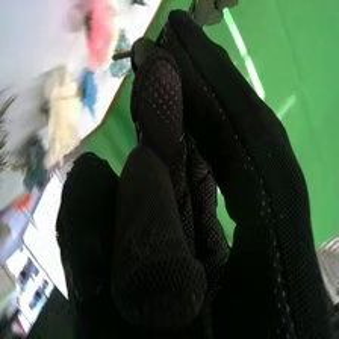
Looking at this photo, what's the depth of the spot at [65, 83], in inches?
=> 9 in
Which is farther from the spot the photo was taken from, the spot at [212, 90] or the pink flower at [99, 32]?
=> the pink flower at [99, 32]
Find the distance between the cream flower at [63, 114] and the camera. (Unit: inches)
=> 9 in
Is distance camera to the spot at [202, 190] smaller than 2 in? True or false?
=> false
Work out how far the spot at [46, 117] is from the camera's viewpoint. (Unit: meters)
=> 0.24 m
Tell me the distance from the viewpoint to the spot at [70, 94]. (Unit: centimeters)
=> 23 cm
